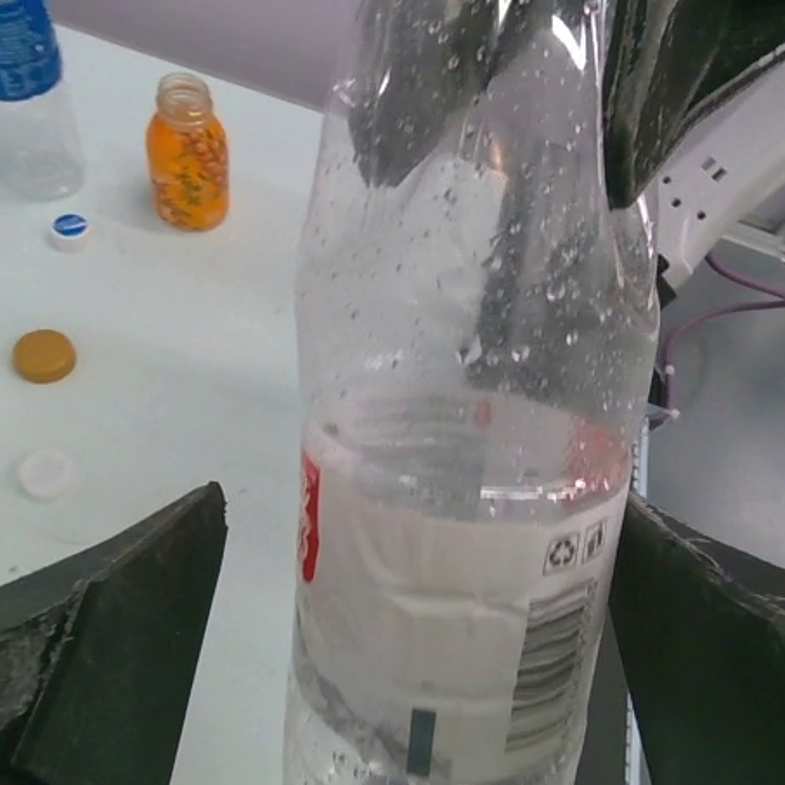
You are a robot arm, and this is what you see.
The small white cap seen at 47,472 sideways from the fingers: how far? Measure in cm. I'd say 23.9 centimeters left.
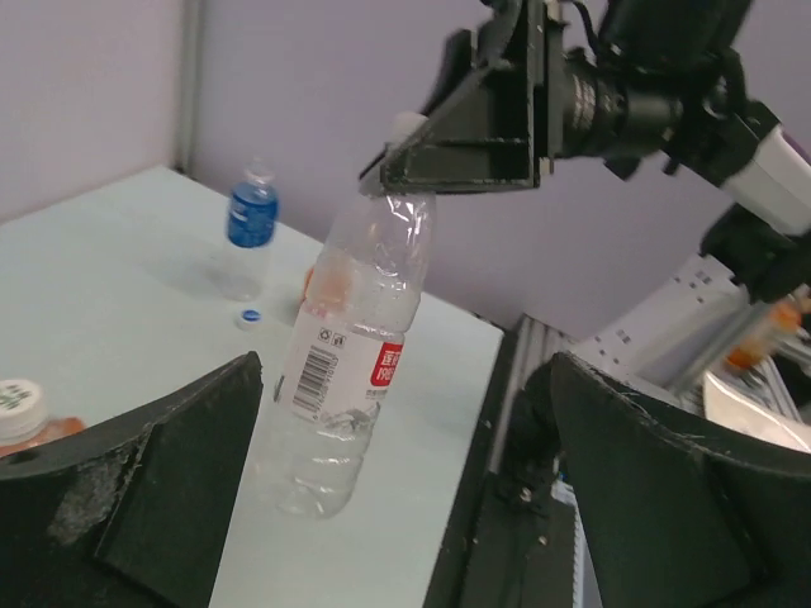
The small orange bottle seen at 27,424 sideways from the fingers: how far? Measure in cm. I'd say 20.8 centimeters left.
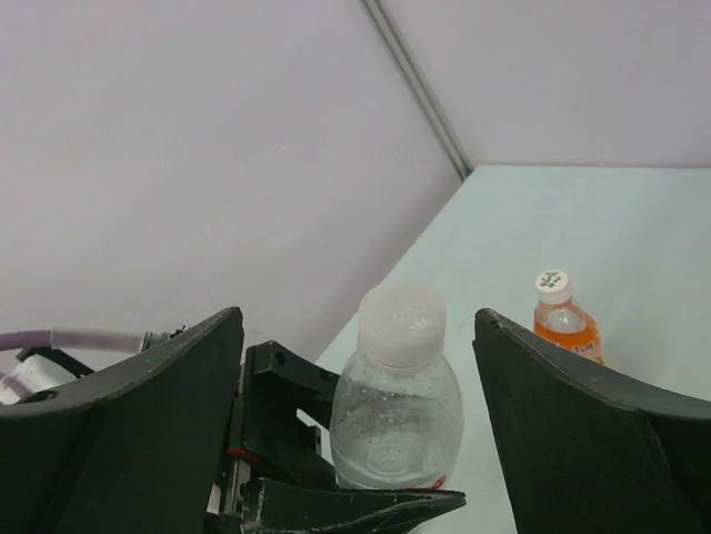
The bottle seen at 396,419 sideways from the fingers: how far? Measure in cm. I'd say 1.7 centimeters right.
